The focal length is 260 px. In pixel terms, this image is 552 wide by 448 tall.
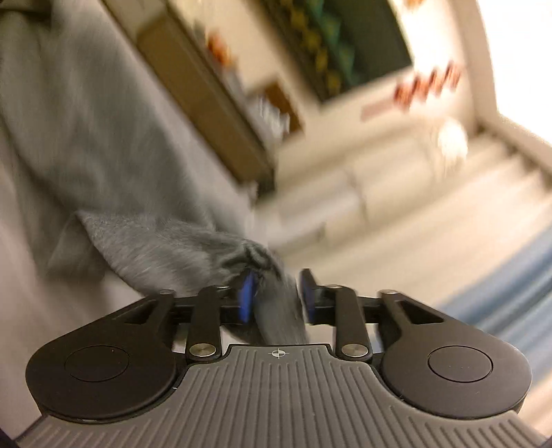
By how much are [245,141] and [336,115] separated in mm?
807

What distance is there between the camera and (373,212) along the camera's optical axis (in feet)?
6.101

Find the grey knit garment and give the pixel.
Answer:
(166, 248)

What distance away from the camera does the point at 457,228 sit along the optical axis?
1.456m

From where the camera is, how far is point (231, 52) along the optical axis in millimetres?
1423

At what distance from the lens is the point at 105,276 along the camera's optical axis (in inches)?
6.68

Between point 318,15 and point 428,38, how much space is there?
90.5 centimetres

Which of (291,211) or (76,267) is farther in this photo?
(291,211)

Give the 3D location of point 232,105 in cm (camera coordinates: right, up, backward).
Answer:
(-28.4, 67.2, -133.2)

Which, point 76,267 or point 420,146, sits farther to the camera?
point 420,146

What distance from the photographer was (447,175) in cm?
170.8

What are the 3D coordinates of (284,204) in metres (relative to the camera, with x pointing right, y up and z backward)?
(0.017, 0.155, -2.008)

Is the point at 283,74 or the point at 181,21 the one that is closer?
the point at 181,21

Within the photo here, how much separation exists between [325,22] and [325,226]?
1.522 meters

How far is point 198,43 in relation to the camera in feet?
3.423

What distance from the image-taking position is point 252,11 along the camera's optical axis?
48.25 inches

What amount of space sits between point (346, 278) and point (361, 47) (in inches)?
63.58

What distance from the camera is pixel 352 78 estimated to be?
153.3cm
